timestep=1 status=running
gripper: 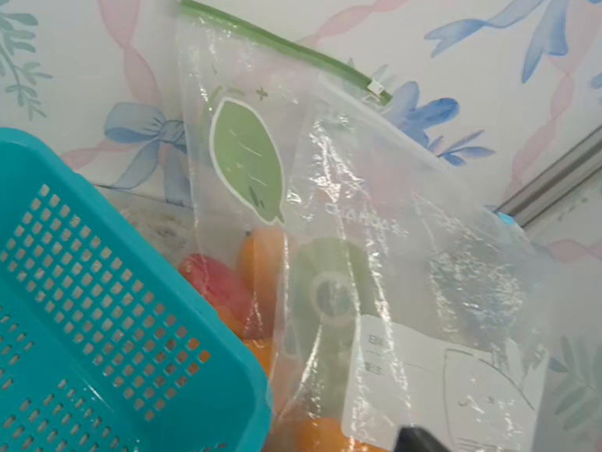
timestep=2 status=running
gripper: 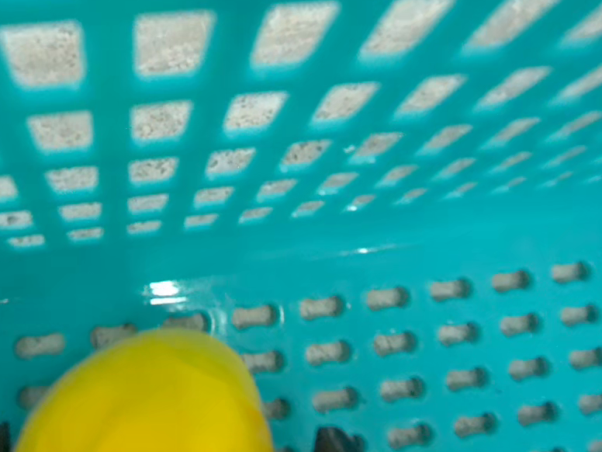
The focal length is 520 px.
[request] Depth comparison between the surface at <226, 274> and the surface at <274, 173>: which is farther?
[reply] The more distant is the surface at <226, 274>.
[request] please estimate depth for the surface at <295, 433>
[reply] Estimated at 4.8 inches.
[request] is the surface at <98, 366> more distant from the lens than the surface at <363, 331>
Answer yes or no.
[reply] no
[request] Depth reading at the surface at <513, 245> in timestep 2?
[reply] Roughly 5.5 inches.
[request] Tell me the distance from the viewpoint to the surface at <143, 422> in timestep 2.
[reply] That's 3.0 inches.
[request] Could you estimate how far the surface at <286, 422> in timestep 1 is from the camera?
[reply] 14.5 inches from the camera.
